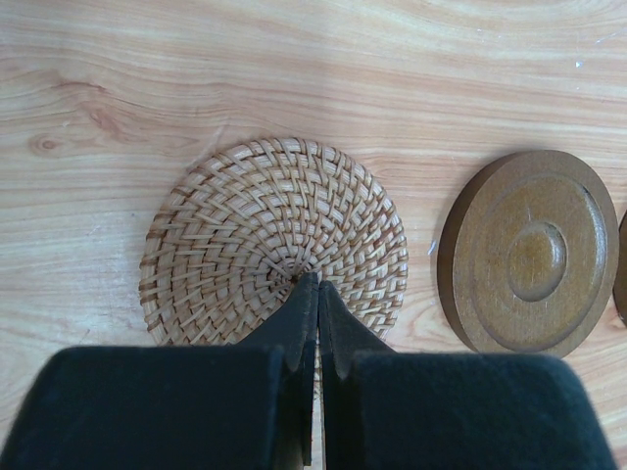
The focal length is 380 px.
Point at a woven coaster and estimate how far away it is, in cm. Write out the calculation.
Location: (268, 211)
Opposite edges: (146, 246), (403, 235)
Apparent size = sqrt((403 - 146)^2 + (246 - 235)^2) = 257 px
Physical size ≈ 10.2 cm
Depth = focal length * physical size / apparent size = 380 * 10.2 / 257 = 15.1 cm
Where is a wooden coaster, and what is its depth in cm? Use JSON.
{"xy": [527, 255], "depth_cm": 18.7}
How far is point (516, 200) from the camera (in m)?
0.18
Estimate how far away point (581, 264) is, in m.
0.20
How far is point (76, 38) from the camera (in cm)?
12.3
